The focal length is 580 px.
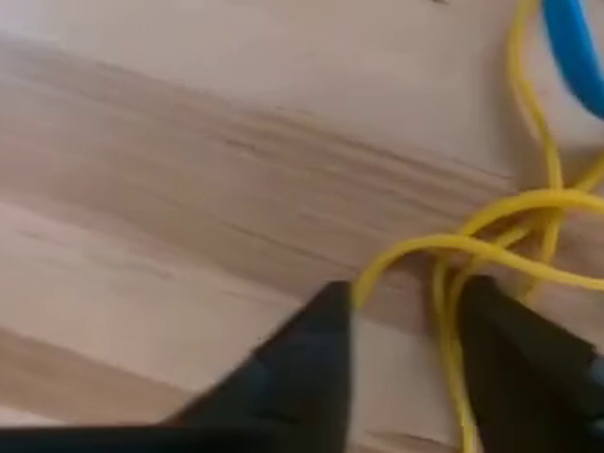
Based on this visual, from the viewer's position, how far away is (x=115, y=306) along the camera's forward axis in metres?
0.124

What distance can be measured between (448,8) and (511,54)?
1.4 cm

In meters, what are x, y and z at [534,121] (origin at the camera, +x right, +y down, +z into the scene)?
(0.043, -0.019, 0.102)

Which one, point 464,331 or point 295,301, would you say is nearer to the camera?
point 464,331

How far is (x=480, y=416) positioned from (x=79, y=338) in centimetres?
8.3

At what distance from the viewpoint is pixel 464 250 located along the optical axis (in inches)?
4.18

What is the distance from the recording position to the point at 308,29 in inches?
4.04

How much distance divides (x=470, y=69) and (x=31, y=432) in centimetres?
8.9

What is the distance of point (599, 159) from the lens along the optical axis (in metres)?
0.100

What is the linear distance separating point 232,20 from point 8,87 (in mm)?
44

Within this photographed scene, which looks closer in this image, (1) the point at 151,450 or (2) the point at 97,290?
(1) the point at 151,450

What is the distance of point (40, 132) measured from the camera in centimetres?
11.4

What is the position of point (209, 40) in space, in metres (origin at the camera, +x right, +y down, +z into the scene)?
(-0.016, -0.033, 0.105)

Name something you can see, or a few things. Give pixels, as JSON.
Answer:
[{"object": "yellow band", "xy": [461, 394]}]

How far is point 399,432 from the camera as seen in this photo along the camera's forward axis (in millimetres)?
121

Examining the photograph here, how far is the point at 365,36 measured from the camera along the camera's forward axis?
0.102m

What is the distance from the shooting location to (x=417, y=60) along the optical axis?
102 millimetres
